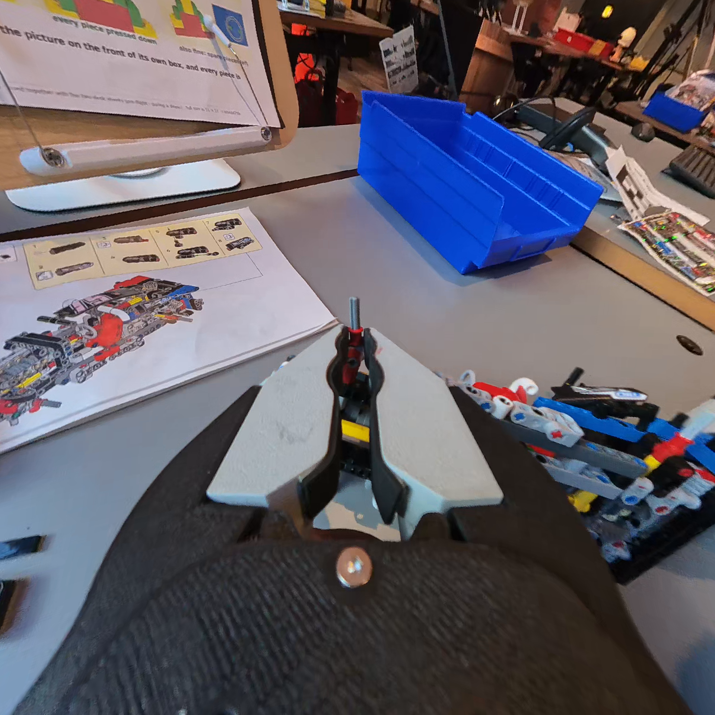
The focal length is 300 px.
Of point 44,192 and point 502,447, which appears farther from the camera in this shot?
point 44,192

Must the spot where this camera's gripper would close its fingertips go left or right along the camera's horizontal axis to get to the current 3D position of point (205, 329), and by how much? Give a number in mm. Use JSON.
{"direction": "left", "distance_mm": 125}

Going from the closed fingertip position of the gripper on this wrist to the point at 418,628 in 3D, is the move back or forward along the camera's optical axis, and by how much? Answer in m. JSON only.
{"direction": "back", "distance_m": 0.109}

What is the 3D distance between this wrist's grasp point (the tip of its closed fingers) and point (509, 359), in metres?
0.225

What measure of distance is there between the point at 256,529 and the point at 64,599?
0.165 metres

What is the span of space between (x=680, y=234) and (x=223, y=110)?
0.712m

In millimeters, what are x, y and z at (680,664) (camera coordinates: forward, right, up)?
(183, 197, -187)

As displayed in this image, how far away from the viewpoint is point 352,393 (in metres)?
0.158

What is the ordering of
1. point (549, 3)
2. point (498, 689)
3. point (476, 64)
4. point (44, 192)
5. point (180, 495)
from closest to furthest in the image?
1. point (498, 689)
2. point (180, 495)
3. point (44, 192)
4. point (476, 64)
5. point (549, 3)

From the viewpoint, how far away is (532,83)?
11.854ft

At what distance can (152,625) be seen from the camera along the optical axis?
0.043 m

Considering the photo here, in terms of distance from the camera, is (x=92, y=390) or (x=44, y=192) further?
(x=44, y=192)

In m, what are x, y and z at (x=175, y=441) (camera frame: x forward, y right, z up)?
(0.195, -0.118, -0.054)

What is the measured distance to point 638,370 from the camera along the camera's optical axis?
1.138ft

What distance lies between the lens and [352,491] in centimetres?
20.0

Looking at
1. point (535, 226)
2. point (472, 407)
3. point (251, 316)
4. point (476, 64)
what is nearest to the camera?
point (472, 407)

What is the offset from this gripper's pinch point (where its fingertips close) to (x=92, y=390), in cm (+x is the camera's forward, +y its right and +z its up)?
(4.4, -17.3, -3.6)

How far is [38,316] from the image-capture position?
217 millimetres

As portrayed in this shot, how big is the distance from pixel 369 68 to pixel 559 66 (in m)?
2.355

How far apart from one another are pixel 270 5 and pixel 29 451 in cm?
45.7

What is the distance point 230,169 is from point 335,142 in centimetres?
24.2

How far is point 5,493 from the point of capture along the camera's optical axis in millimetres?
160

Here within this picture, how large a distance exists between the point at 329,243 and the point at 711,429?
0.348m

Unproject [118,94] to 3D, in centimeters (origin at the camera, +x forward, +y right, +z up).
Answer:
(24.1, -19.2, 21.1)

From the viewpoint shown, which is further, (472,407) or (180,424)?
(180,424)

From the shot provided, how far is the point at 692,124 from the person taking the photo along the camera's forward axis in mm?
1742

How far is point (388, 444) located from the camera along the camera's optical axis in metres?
0.076
